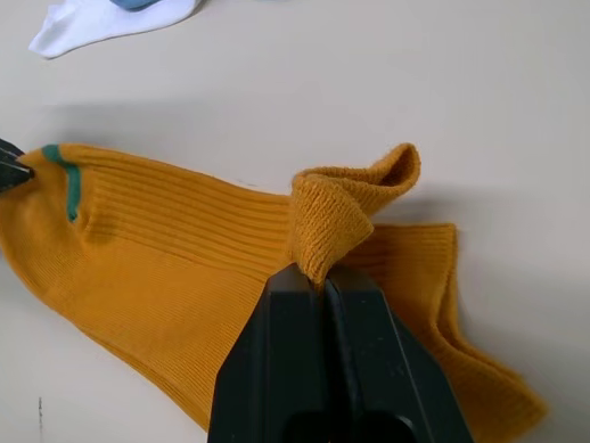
[request] Point x=19, y=224 is how far from the camera?
[reply] 21.1 centimetres.
[request] How far is point x=252, y=247 from where the picture was taken?
[reply] 15.9 centimetres.
[request] whats closer to the camera point x=132, y=428 or point x=507, y=191
[reply] Point x=507, y=191.
[request] As seen in the photo, which lies farther from the camera: point x=230, y=210 or point x=155, y=2?
[reply] Point x=155, y=2.
[request] Would point x=378, y=16 be more than 8.9 centimetres from the camera in this shot?
[reply] Yes.
